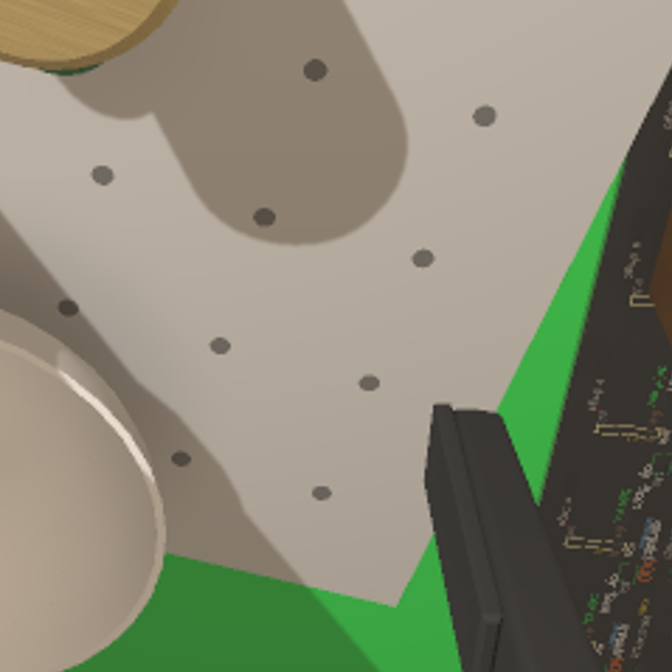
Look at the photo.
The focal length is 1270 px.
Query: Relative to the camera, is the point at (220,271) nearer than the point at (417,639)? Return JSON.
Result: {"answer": true}
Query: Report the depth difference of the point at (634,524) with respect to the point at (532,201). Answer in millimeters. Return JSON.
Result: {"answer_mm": 1189}
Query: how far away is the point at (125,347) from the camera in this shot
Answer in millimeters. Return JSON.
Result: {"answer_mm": 468}
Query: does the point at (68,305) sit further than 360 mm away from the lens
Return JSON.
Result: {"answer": true}
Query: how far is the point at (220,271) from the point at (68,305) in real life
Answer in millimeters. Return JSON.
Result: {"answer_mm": 58}
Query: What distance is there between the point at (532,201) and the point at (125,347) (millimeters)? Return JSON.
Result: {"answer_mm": 156}
